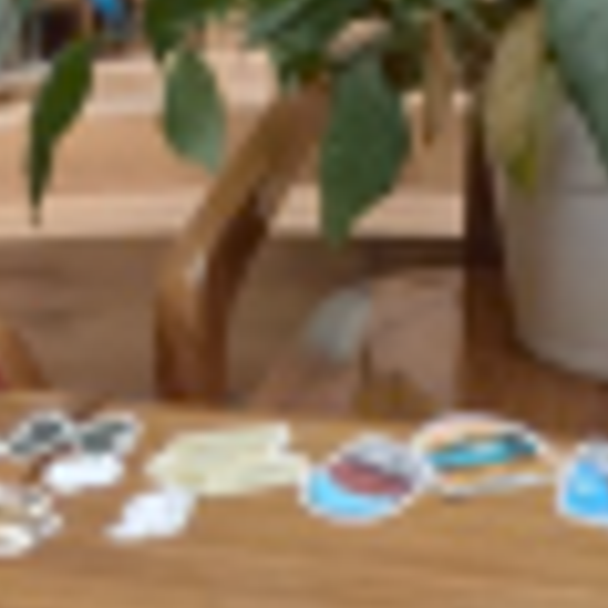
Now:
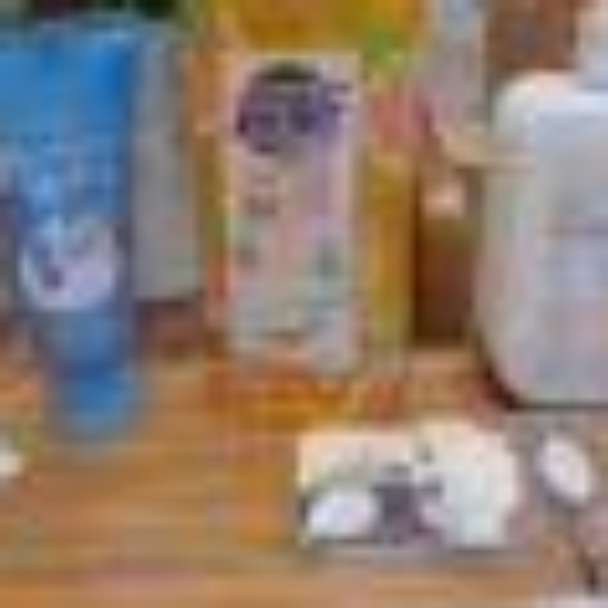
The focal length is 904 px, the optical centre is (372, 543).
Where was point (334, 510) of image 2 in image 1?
out of view
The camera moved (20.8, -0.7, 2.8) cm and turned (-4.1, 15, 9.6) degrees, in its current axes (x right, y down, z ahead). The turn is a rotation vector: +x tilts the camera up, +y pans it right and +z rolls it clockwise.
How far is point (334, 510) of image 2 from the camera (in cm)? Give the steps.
Same point in image 1: out of view, so can't triangulate
Depth by eye ≈ 29.5 cm
